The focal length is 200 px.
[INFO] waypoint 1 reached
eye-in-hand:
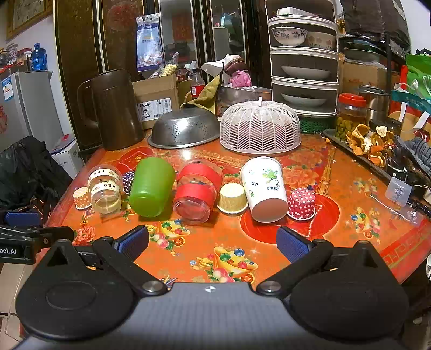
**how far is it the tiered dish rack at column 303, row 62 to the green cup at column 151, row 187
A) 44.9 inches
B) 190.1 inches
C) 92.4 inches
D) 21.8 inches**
D

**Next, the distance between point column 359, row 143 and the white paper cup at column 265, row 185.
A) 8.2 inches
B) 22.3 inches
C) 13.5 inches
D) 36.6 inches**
C

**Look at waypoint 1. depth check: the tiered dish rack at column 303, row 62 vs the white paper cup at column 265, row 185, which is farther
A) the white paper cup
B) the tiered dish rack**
B

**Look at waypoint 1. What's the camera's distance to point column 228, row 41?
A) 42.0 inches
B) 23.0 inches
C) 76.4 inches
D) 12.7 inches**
A

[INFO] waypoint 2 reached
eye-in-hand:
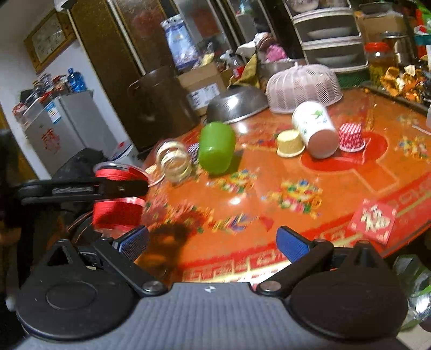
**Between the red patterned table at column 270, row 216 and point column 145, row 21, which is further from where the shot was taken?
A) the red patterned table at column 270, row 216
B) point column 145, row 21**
B

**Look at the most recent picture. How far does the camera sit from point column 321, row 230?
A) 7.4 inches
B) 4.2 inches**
A

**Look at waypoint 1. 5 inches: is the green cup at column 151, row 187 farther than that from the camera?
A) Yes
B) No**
A

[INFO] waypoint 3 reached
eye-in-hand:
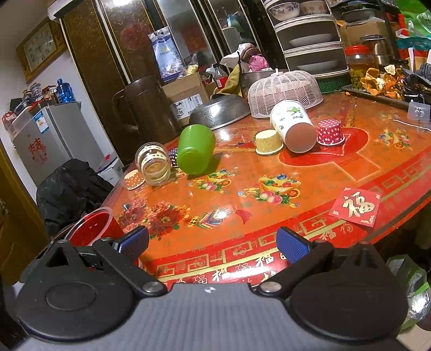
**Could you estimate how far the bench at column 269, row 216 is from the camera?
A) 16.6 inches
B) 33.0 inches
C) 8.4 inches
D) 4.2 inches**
C

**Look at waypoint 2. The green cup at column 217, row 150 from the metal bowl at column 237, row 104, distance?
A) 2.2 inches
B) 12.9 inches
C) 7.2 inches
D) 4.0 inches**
B

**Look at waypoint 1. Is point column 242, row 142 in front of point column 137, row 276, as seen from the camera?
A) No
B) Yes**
A

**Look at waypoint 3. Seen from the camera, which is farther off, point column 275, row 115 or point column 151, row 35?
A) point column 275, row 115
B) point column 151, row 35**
B

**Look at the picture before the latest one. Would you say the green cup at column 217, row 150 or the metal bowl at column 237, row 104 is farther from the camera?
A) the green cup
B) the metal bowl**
B

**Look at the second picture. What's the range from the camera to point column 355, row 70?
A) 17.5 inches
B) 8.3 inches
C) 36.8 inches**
A

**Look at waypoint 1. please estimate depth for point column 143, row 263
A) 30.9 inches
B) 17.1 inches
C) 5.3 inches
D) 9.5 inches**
D

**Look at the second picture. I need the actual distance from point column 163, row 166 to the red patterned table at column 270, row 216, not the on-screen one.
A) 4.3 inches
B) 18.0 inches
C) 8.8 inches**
C

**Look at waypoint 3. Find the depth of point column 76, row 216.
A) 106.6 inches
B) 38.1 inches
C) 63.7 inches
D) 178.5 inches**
B

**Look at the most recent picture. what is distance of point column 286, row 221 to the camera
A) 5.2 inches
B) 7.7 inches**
B

